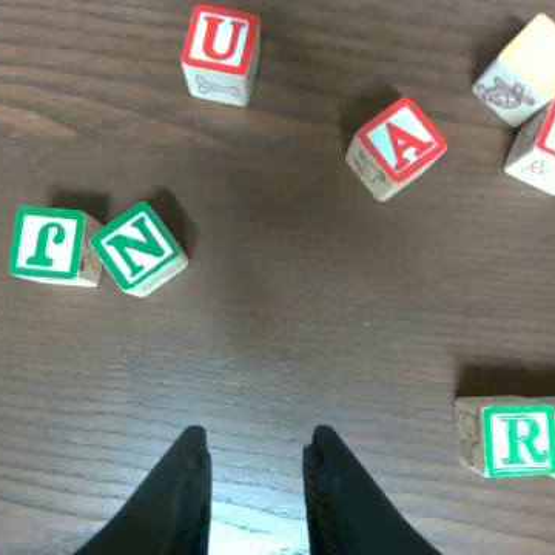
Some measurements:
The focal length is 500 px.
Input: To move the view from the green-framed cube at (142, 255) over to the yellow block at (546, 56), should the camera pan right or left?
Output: right
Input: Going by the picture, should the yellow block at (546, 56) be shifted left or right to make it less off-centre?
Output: left
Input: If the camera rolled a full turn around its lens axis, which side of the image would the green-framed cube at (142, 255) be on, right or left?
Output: left
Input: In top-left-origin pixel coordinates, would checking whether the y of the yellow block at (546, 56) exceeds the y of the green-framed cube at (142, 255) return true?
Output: no
